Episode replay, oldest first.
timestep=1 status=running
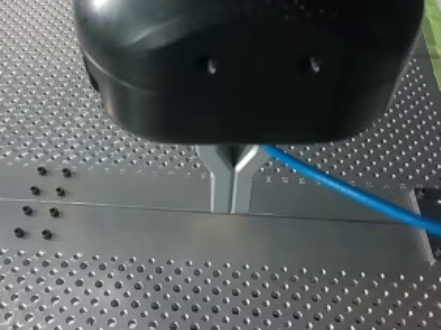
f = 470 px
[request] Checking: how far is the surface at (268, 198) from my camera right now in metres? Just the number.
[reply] 0.560
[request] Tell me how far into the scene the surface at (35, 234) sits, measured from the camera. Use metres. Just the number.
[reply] 0.507
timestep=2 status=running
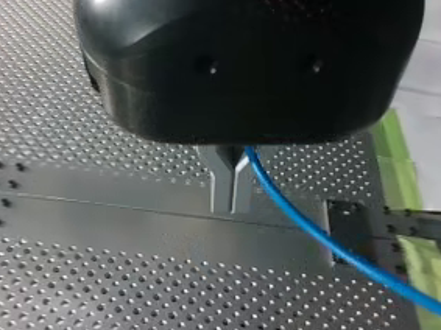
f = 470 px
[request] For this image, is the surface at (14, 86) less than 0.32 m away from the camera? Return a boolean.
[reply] false
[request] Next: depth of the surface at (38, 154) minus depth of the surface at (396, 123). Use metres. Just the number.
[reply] -0.131
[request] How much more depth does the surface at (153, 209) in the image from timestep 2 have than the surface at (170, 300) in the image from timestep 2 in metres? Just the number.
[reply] 0.082
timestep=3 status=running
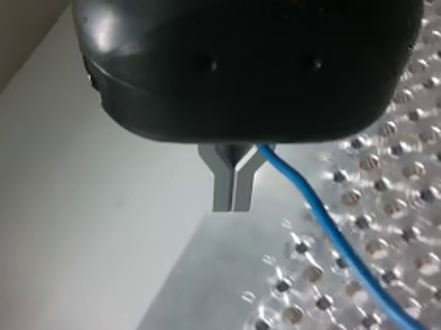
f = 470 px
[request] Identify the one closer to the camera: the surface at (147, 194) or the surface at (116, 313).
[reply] surface at (116, 313)
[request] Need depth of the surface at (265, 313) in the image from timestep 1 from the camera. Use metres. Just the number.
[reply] 0.462
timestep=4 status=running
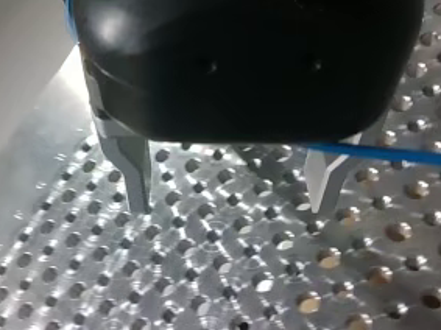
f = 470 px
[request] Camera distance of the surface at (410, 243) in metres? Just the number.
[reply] 0.188
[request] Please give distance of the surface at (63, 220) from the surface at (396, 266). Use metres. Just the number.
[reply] 0.163
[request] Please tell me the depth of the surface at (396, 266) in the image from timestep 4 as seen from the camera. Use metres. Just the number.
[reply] 0.185
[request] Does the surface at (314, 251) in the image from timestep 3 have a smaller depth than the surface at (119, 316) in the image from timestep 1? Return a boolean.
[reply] true
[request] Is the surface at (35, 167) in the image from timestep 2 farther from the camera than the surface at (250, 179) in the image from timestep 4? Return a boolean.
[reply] true
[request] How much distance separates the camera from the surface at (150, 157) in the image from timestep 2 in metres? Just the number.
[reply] 0.668
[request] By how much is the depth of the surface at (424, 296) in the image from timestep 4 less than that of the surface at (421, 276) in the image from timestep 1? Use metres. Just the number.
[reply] 0.326
